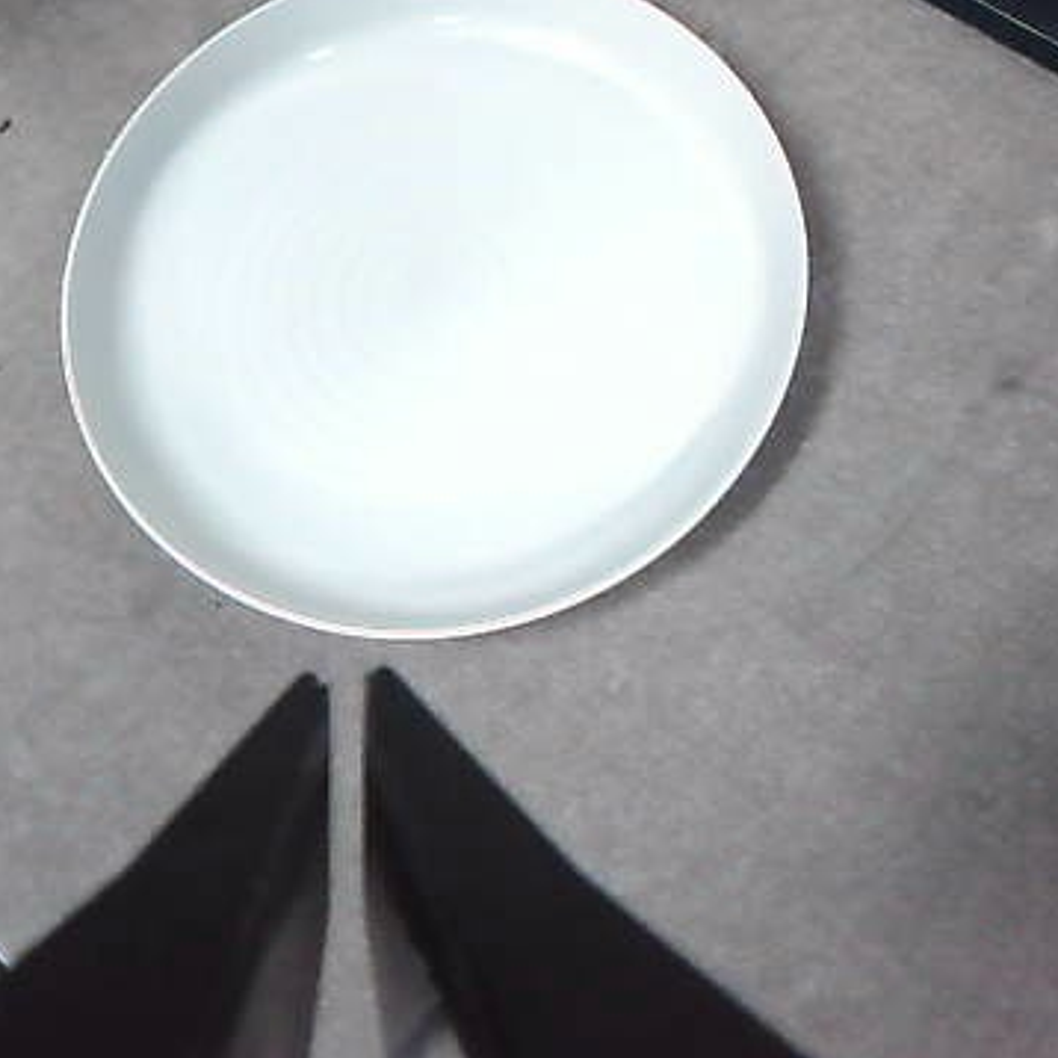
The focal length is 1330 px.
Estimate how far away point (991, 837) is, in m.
0.281
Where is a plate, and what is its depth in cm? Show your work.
Pixel: (438, 288)
Opposite edges: (63, 297), (805, 297)
Size in pixels = 805 - 63 = 742 px
Real size ≈ 18.5 cm
Depth = focal length × real size / size in pixels = 1330 × 18.5 / 742 = 33.2 cm
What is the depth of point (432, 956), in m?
0.084
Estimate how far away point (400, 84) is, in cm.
36.8
